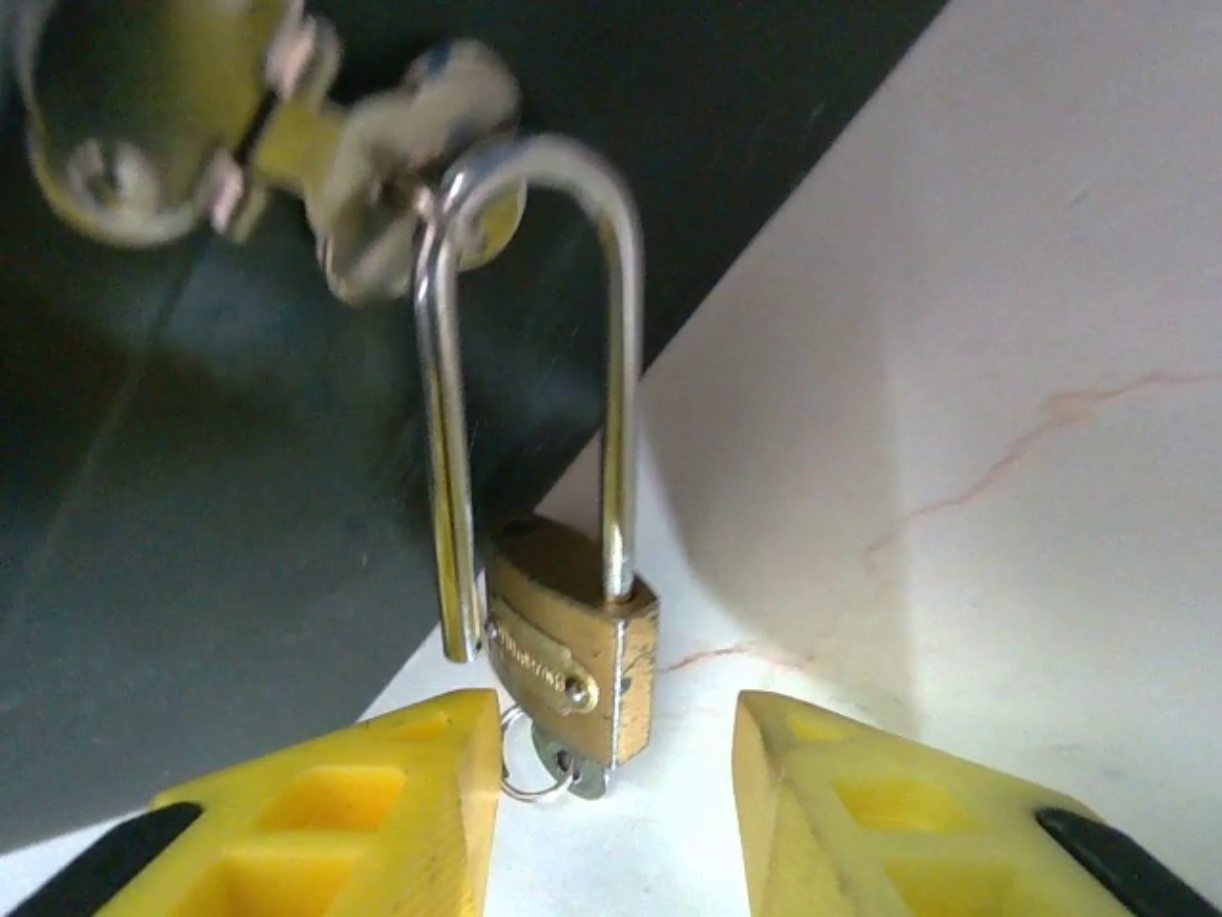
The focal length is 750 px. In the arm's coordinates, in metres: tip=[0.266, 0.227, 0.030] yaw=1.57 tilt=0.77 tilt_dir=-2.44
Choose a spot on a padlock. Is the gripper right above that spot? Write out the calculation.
Padlock: pixel (566, 619)
Spot straight below the gripper: (644, 716)
Offset right in the image ≈ -0.007 m
Offset up in the image ≈ 0.013 m
Image right, in the arm's axes = (cos(yaw), sin(yaw)) = (cos(1.57), sin(1.57)) = (0.001, 1.000)
Image up, in the arm's axes = (-sin(yaw), cos(yaw)) = (-1.000, 0.001)
Move = offset right × image right + offset up × image up = -0.007 × (0.001, 1.000) + 0.013 × (-1.000, 0.001) = (-0.013, -0.007) m
New position = tip + move = (0.266, 0.227) + (-0.013, -0.007) = (0.253, 0.220) m
Distance to move = √((-0.013)² + (-0.007)²) = 0.015 m
Lined up (within 0.02 m)? 0.015 < 0.02, so yes
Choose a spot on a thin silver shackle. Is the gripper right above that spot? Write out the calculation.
Thin silver shackle: pixel (558, 163)
Spot straight below the gripper: (644, 716)
Offset right in the image ≈ 0.013 m (as if seen from straight overhead; perspective puts the point's pixel left of the landing spot)
Offset up in the image ≈ 0.057 m
Image right, in the arm's axes = (cos(yaw), sin(yaw)) = (cos(1.57), sin(1.57)) = (0.001, 1.000)
Image up, in the arm's axes = (-sin(yaw), cos(yaw)) = (-1.000, 0.001)
Move = offset right × image right + offset up × image up = 0.013 × (0.001, 1.000) + 0.057 × (-1.000, 0.001) = (-0.057, 0.013) m
New position = tip + move = (0.266, 0.227) + (-0.057, 0.013) = (0.209, 0.240) m
Distance to move = √((-0.057)² + 0.013²) = 0.058 m
Lined up (within 0.02 m)? 0.058 ≥ 0.02, so no
